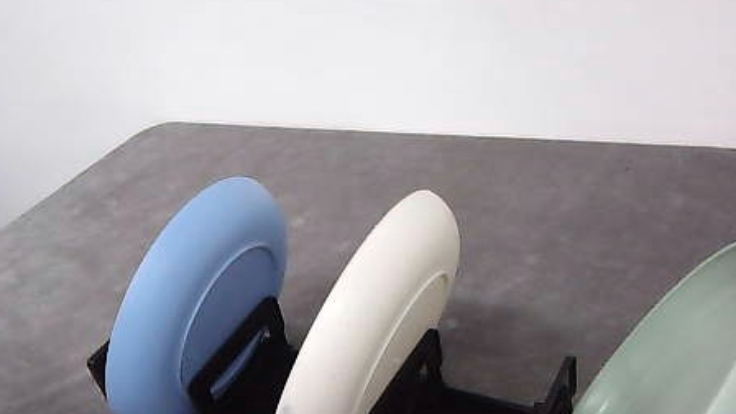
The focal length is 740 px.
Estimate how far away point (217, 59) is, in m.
0.992
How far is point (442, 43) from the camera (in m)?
0.779
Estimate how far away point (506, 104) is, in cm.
77.9
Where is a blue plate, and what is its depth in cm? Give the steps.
Pixel: (214, 265)
Endpoints: (115, 413), (267, 193)
Apparent size = √((267 - 115)² + (413 - 193)²) = 267 px
Actual size ≈ 18.3 cm
Distance = focal length × actual size / apparent size = 740 × 18.3 / 267 = 50.7 cm
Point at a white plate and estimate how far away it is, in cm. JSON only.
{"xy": [388, 298], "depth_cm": 37.3}
